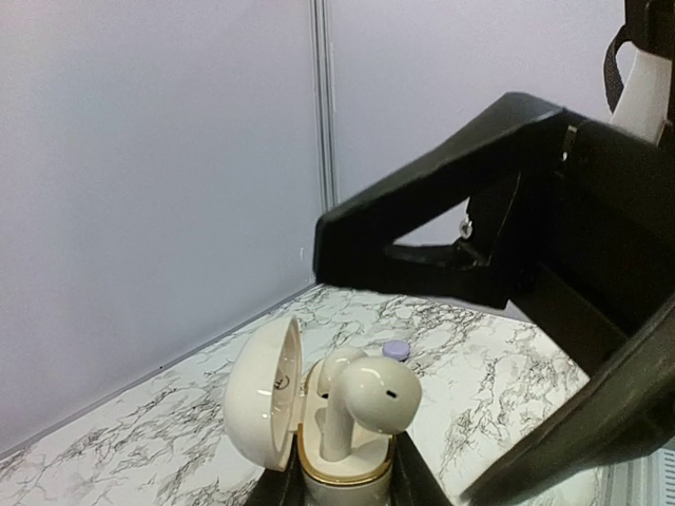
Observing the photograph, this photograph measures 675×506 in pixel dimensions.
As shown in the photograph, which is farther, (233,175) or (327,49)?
(327,49)

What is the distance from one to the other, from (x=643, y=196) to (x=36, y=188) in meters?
0.635

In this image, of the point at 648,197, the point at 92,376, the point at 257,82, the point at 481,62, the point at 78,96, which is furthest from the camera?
the point at 257,82

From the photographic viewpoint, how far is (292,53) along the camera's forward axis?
2.478 feet

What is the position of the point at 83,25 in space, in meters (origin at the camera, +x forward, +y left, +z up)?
(0.378, 0.417, 0.375)

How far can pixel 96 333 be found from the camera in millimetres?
506

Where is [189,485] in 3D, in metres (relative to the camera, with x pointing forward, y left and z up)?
(0.358, 0.195, -0.284)

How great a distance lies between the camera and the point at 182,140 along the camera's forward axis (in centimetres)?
59.0

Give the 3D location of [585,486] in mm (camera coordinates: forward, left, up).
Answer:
(301, -293, -274)

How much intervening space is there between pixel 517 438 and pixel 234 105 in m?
0.769

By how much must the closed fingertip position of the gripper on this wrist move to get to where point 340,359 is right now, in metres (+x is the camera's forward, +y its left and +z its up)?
(0.003, 0.002, 0.026)

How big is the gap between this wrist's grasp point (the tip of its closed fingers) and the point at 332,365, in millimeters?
25

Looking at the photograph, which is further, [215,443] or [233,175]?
[233,175]

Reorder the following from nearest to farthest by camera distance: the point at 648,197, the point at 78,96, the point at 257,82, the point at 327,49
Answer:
the point at 648,197 → the point at 78,96 → the point at 257,82 → the point at 327,49

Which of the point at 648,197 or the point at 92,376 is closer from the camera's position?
the point at 648,197

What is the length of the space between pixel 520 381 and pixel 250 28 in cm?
86.3

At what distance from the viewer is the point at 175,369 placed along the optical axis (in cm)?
59.5

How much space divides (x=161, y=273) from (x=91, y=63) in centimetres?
39.6

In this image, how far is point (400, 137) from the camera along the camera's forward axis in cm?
78.9

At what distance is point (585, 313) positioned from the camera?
86 mm

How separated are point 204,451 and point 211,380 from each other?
16.5 cm

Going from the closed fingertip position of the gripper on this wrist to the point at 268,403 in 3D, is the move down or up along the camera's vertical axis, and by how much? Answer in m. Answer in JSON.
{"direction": "up", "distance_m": 0.025}

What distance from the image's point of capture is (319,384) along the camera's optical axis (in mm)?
92

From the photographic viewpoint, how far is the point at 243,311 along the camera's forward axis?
0.783 meters

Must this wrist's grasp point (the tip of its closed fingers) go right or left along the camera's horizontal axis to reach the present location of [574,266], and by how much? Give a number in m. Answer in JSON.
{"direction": "right", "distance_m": 0.068}

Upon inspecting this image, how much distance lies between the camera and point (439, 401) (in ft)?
1.626

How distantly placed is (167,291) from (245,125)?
0.374 m
